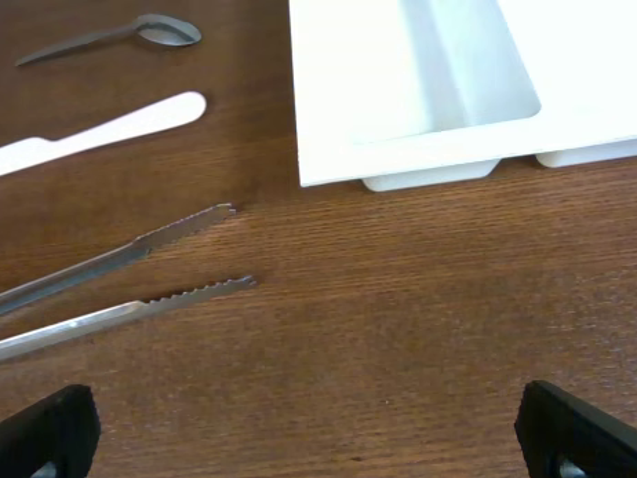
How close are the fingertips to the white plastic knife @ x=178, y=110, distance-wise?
8.3 inches
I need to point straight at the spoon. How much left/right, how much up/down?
Left by 3.6 inches and up by 2.8 inches
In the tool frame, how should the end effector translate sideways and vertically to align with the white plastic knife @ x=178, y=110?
Left by 3.0 inches and up by 1.2 inches
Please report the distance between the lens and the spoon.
11.3 inches
